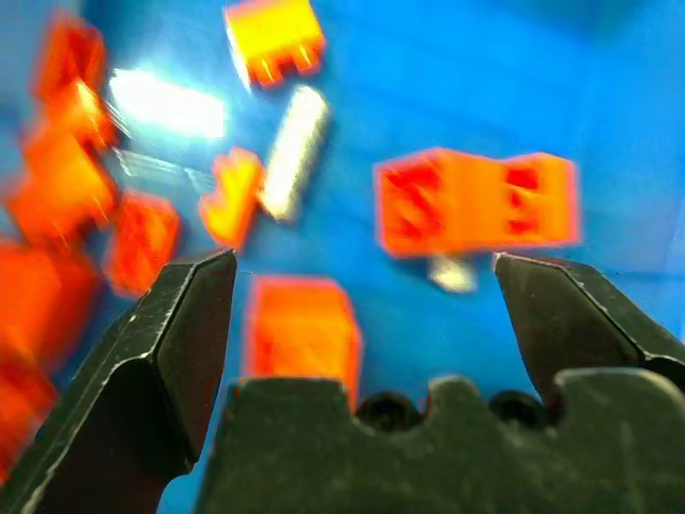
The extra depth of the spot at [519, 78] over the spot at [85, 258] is 4.2 cm.
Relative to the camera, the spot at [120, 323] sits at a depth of 6.5 cm.
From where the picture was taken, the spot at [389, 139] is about 16.8 cm away.
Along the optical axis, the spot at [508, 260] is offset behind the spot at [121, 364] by 4.1 cm.
